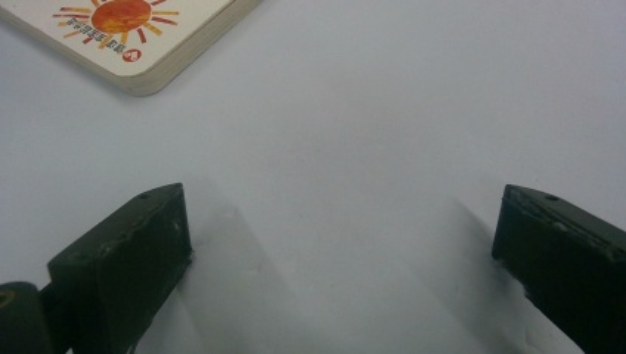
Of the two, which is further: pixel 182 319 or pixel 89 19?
pixel 89 19

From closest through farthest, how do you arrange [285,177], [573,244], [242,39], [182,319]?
[573,244], [182,319], [285,177], [242,39]

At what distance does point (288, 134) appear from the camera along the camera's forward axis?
0.116 metres

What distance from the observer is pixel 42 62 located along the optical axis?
0.433 ft

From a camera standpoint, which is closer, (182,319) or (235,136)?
(182,319)

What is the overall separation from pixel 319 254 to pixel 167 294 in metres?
0.042

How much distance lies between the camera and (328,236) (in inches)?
3.89

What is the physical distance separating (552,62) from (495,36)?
1.02 inches

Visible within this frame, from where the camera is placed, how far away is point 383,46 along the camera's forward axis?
0.138 metres

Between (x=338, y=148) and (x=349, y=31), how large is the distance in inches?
2.42

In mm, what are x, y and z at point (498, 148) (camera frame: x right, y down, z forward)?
(67, -10, 114)

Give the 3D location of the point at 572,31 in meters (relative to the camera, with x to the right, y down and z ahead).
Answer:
(0.117, -0.065, 0.144)

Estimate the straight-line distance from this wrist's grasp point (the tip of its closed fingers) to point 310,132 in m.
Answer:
0.025

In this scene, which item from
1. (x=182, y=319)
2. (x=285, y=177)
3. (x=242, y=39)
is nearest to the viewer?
(x=182, y=319)

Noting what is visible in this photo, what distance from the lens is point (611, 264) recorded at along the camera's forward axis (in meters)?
0.055

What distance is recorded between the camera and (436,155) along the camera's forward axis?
0.369 ft

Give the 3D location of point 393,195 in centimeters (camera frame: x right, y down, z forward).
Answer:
(2.7, 0.6, 10.5)

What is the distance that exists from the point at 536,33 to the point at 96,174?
18.8cm

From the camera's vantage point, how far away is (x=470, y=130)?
0.118m

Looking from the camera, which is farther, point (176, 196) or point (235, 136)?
point (235, 136)

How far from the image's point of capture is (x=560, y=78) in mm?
130

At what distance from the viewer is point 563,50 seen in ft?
0.452

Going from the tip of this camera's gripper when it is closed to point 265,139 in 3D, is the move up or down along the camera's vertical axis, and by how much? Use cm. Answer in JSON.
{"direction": "up", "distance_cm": 2.0}

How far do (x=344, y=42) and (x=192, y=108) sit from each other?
70mm

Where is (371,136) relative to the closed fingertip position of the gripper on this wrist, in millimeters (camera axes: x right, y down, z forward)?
(12, -21, 4)

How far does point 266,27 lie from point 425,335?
0.133 m

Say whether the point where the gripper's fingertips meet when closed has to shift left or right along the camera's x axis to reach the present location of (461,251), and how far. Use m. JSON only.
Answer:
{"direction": "right", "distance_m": 0.036}
